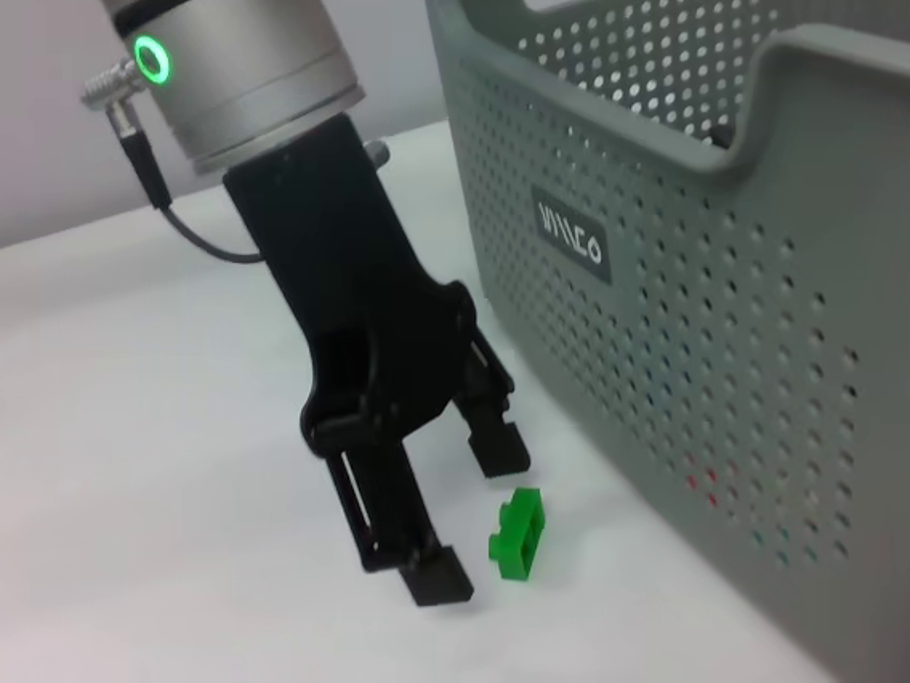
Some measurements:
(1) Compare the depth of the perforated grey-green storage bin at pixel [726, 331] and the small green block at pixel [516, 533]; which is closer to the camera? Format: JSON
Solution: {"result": "perforated grey-green storage bin"}
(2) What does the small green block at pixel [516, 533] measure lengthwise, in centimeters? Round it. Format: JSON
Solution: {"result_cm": 3}
